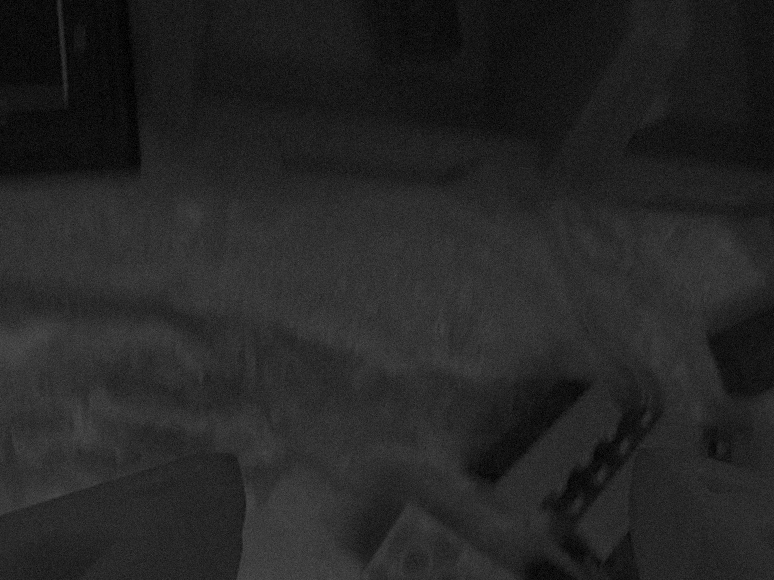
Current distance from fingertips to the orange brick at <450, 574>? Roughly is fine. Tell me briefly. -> Straight-line range from the fingertips to the orange brick at <450, 574>: 19 centimetres.
